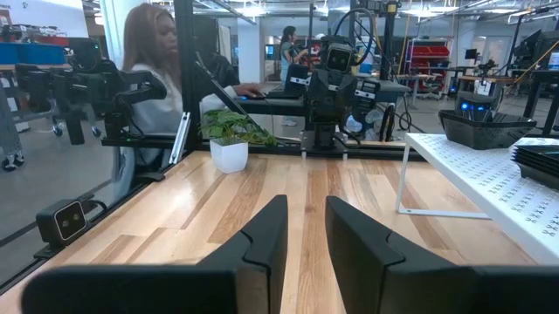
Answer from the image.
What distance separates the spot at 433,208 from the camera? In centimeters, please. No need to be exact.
50

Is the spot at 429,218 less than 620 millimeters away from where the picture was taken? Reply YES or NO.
YES

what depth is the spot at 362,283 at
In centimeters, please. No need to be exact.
7

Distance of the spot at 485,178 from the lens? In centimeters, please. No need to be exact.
28

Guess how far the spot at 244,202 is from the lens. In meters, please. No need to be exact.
0.51

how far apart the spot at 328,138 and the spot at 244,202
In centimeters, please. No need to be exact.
34

